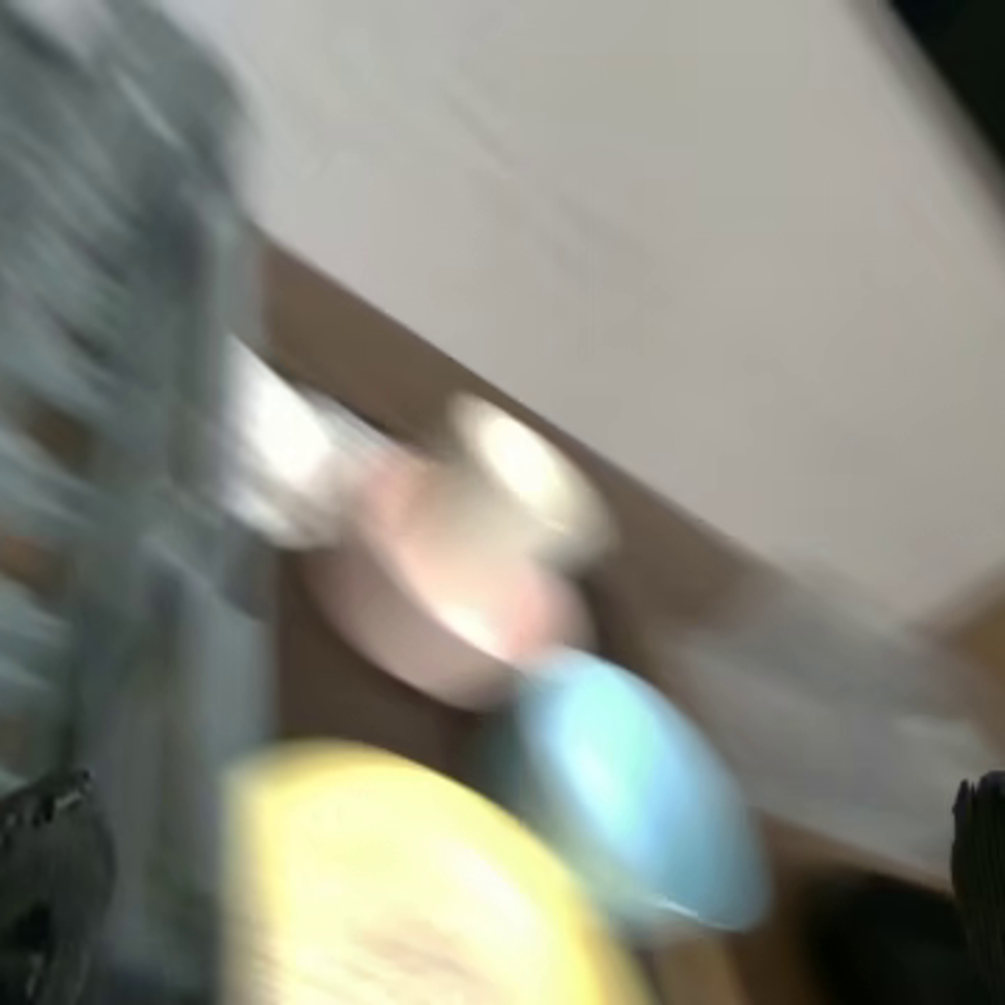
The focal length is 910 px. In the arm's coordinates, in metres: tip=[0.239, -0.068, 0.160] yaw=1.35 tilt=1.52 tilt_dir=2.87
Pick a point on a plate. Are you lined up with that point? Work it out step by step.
Plate: at (395, 894)
Where the gripper would land if it went straight down: below the image
Error right in the image: about 0.093 m
Error up in the image: about 0.121 m
Image right, in the arm's axes = (cos(yaw), sin(yaw)) = (cos(1.35), sin(1.35)) = (0.219, 0.976)
Image up, in the arm's axes = (-sin(yaw), cos(yaw)) = (-0.976, 0.219)
Move = error right * image right + error up * image up = 0.093 * (0.219, 0.976) + 0.121 * (-0.976, 0.219) = (-0.098, 0.117) m
Target = tip + move = (0.239, -0.068) + (-0.098, 0.117) = (0.141, 0.049) m
Length of the move = sqrt((-0.098)^2 + 0.117^2) = 0.153 m
Lined up (within 0.02 m)? 0.153 >= 0.02, so no
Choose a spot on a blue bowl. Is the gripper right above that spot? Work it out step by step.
Blue bowl: at (632, 797)
Where the gripper would land if it went straight down: below the image
Error right in the image: about 0.210 m
Error up in the image: about 0.228 m
Image right, in the arm's axes = (cos(yaw), sin(yaw)) = (cos(1.35), sin(1.35)) = (0.219, 0.976)
Image up, in the arm's axes = (-sin(yaw), cos(yaw)) = (-0.976, 0.219)
Move = error right * image right + error up * image up = 0.210 * (0.219, 0.976) + 0.228 * (-0.976, 0.219) = (-0.177, 0.255) m
Target = tip + move = (0.239, -0.068) + (-0.177, 0.255) = (0.062, 0.187) m
Length of the move = sqrt((-0.177)^2 + 0.255^2) = 0.310 m
Lined up (within 0.02 m)? 0.310 >= 0.02, so no
